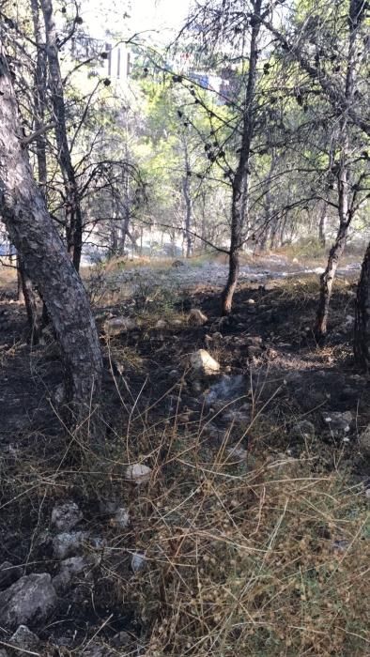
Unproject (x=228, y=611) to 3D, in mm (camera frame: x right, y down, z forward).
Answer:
(160, 1036, 1864)

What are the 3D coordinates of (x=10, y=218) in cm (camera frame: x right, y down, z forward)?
(-101, -64, 295)

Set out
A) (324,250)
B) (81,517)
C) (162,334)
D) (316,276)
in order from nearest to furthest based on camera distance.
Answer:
1. (81,517)
2. (162,334)
3. (316,276)
4. (324,250)

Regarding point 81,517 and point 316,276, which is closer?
point 81,517

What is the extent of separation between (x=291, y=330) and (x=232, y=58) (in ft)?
10.2

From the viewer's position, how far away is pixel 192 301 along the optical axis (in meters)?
7.84

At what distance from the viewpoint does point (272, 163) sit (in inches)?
235

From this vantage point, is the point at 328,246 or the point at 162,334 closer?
the point at 162,334

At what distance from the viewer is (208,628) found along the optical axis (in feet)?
6.05

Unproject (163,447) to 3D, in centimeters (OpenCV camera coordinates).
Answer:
(-14, 76, 326)

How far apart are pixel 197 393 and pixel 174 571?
2.66m

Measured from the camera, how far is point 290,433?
11.8 feet

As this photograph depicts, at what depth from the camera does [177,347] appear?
19.2 feet

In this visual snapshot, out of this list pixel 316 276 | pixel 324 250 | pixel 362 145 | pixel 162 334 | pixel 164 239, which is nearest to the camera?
pixel 362 145

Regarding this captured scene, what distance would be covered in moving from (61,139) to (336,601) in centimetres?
446

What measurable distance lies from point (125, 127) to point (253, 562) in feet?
70.6

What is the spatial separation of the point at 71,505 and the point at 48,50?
4.69 m

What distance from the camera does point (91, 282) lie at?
7.12 meters

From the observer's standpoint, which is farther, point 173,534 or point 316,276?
point 316,276

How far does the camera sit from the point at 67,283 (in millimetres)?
3215

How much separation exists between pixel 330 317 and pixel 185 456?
3.87 m

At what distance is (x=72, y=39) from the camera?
223 inches

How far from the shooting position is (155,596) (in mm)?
2156
